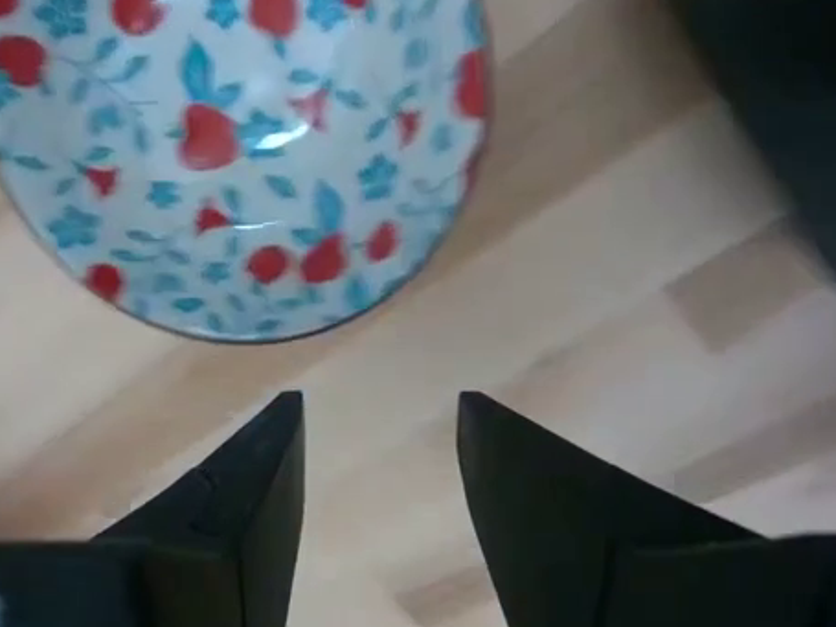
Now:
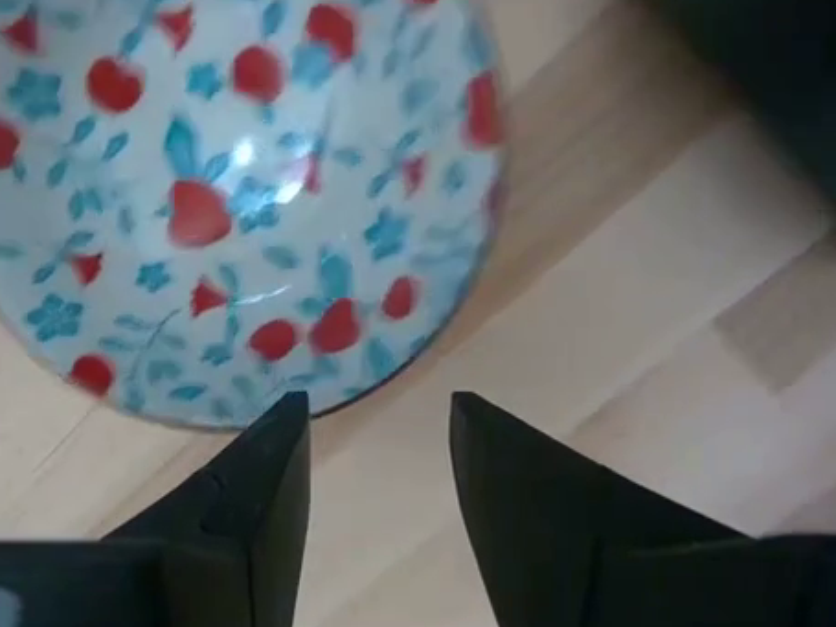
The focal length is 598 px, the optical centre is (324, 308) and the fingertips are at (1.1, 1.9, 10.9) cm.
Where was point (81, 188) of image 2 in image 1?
[101, 106]
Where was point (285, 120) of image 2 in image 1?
[296, 57]
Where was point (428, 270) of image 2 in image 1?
[410, 218]
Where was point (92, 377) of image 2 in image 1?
[103, 286]
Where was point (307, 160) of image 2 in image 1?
[313, 99]
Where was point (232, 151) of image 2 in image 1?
[244, 81]
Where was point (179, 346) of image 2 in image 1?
[182, 261]
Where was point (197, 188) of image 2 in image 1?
[209, 113]
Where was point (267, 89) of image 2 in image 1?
[281, 25]
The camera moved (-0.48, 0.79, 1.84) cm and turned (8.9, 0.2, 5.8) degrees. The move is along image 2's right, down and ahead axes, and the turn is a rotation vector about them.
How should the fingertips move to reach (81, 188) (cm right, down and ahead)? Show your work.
Same point in image 1: (101, 106)
Lens distortion: small
Without the rotation = (101, 106) rotated by (-8.9, -0.2, -5.8) degrees = (93, 227)
Shift in y = 227 - 188 = 39 px
Pixels from centre = 227 - 308 = -81 px
Depth = (focal length × move down - pixels from centre × move ahead) / shift = (598 × 0.79 - (-81) × 1.84) / 39 = (472.42 - (-149.04)) / 39 = 621.46 / 39 = 15.9 cm
Right of the camera = (x - centre x) × depth / focal length = (81 - 324) × 15.9 / 598 = -6.5 cm
Down from the camera = (y - centre y) × depth / focal length = (188 - 308) × 15.9 / 598 = -3.2 cm
From the fingertips = (right, down, depth) - fingertips = (-6.5, -3.2, 15.9) - (1.1, 1.9, 10.9) = (-7.6, -5.1, 5.0) cm
Would closing now pinch that exact spot? no
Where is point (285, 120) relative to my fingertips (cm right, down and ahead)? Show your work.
Same point in image 1: (296, 57)
Lens distortion: small
Without the rotation = (296, 57) rotated by (-8.9, -0.2, -5.8) degrees = (276, 164)
Shift in y = 164 - 120 = 44 px
Pixels from centre = 164 - 308 = -144 px
Depth = (focal length × move down - pixels from centre × move ahead) / shift = (598 × 0.79 - (-144) × 1.84) / 44 = (472.42 - (-264.96)) / 44 = 737.38 / 44 = 16.8 cm
Right of the camera = (x - centre x) × depth / focal length = (285 - 324) × 16.8 / 598 = -1.1 cm
Down from the camera = (y - centre y) × depth / focal length = (120 - 308) × 16.8 / 598 = -5.3 cm
From the fingertips = (right, down, depth) - fingertips = (-1.1, -5.3, 16.8) - (1.1, 1.9, 10.9) = (-2.2, -7.2, 5.9) cm
Would closing now pinch that exact spot? no
